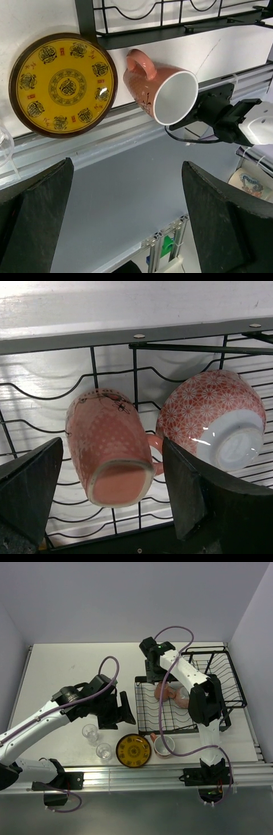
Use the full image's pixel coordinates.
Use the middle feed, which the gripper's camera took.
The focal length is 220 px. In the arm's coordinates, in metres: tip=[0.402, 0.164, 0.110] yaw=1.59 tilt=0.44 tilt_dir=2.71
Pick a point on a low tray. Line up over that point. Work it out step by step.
Low tray: pixel (18, 394)
Going straight down, the gripper lands at: (111, 444)
Error right in the image: about -0.073 m
Error up in the image: about 0.010 m
Image right, in the arm's axes = (cos(yaw), sin(yaw)) = (cos(1.59), sin(1.59)) = (-0.019, 1.000)
Image up, in the arm's axes = (-sin(yaw), cos(yaw)) = (-1.000, -0.019)
Move = error right * image right + error up * image up = -0.073 * (-0.019, 1.000) + 0.010 * (-1.000, -0.019) = (-0.009, -0.073) m
New position = tip + move = (0.402, 0.164) + (-0.009, -0.073) = (0.393, 0.091) m
Length of the move = sqrt((-0.009)^2 + (-0.073)^2) = 0.074 m
Lined up to begin with (within 0.02 m)? 0.074 >= 0.02, so no
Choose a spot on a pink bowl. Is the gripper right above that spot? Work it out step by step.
Pink bowl: pixel (211, 417)
Going straight down, the gripper lands at: (111, 444)
Error right in the image: about 0.091 m
Error up in the image: about -0.005 m (measured in the arm's xy plane; from this camera angle, the point appears above the landing spot)
Image right, in the arm's axes = (cos(yaw), sin(yaw)) = (cos(1.59), sin(1.59)) = (-0.019, 1.000)
Image up, in the arm's axes = (-sin(yaw), cos(yaw)) = (-1.000, -0.019)
Move = error right * image right + error up * image up = 0.091 * (-0.019, 1.000) + (-0.005) * (-1.000, -0.019) = (0.003, 0.091) m
New position = tip + move = (0.402, 0.164) + (0.003, 0.091) = (0.405, 0.255) m
Length of the move = sqrt(0.003^2 + 0.091^2) = 0.091 m
Lined up (within 0.02 m)? 0.091 >= 0.02, so no
